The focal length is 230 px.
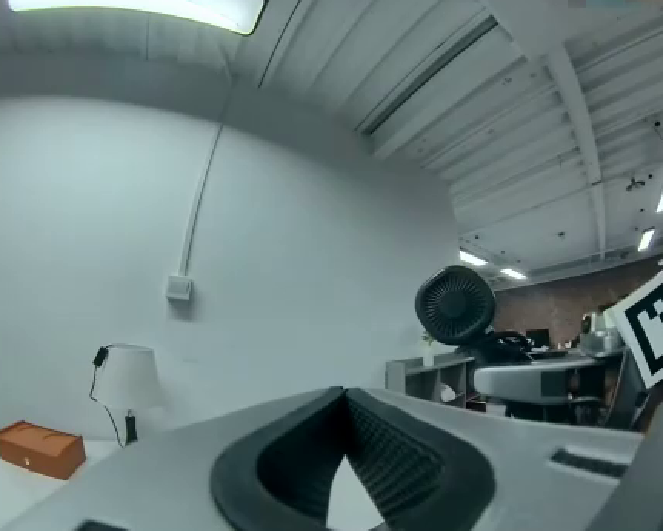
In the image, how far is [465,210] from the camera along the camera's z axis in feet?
8.405

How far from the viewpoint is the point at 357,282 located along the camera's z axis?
4.030 feet

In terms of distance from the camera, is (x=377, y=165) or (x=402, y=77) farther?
(x=377, y=165)

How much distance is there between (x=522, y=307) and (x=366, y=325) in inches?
222.64

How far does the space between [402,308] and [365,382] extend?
500mm

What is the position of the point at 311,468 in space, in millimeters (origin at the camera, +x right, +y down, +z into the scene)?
(-9, 80, 73)

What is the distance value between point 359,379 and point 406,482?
115.7 cm

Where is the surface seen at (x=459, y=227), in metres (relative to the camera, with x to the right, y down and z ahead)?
(1.776, -0.558, 2.968)

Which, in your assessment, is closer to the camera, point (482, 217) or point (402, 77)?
point (402, 77)

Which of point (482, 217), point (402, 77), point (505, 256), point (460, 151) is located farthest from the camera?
point (505, 256)

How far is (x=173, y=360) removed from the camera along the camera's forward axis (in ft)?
2.376

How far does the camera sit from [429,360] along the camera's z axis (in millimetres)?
1272

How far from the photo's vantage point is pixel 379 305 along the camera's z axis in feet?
4.157

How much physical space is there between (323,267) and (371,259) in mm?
323

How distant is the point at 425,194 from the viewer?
180.8 centimetres

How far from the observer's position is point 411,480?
56mm

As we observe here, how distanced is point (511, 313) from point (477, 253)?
260.7 centimetres

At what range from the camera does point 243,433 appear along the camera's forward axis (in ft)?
0.212

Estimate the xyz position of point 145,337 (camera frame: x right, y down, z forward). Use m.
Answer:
(-0.675, 0.250, 0.695)

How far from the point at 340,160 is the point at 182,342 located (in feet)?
4.207

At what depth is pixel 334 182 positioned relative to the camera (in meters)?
1.320

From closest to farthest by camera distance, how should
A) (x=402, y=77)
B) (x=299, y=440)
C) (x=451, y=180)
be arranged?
1. (x=299, y=440)
2. (x=402, y=77)
3. (x=451, y=180)

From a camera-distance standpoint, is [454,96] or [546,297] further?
[546,297]
